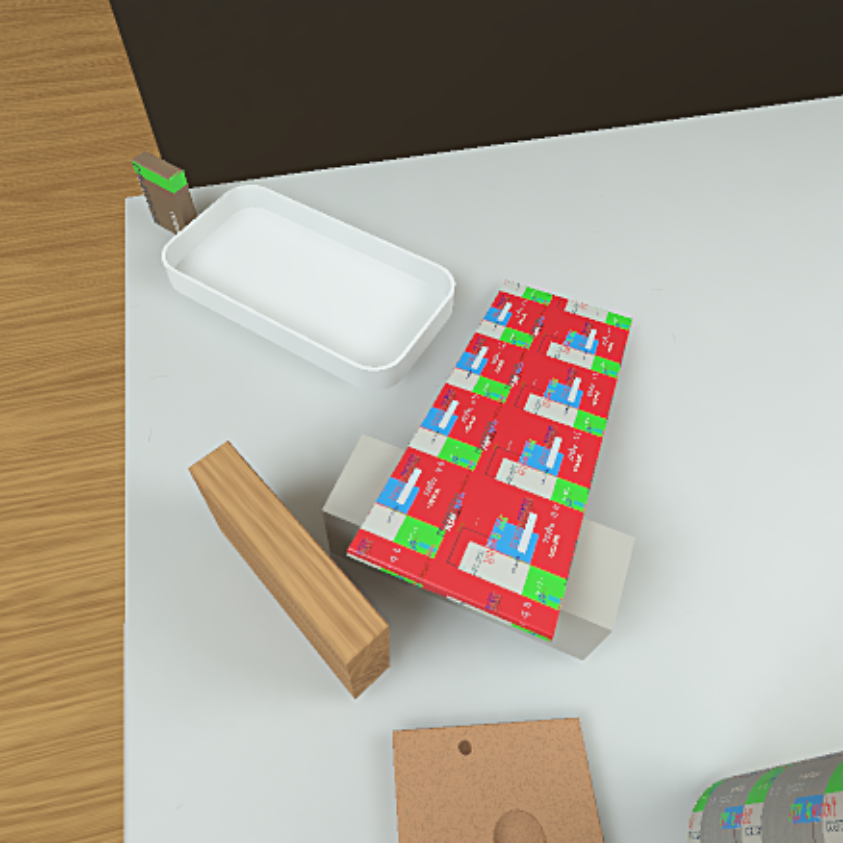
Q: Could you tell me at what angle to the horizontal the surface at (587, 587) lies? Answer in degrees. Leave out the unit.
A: 0
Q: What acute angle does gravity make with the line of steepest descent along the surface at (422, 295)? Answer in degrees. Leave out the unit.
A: 90
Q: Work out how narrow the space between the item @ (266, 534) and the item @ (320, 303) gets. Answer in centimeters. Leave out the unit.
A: 9
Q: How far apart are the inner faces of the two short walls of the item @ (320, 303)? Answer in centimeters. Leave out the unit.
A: 17
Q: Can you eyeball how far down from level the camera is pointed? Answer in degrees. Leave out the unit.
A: 58
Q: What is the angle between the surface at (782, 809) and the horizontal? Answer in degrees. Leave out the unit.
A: 90
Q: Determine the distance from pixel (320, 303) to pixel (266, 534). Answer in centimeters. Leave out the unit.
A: 19
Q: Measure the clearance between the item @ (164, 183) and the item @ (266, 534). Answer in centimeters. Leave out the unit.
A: 20
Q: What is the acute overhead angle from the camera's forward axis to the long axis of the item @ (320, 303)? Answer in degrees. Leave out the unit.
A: 62
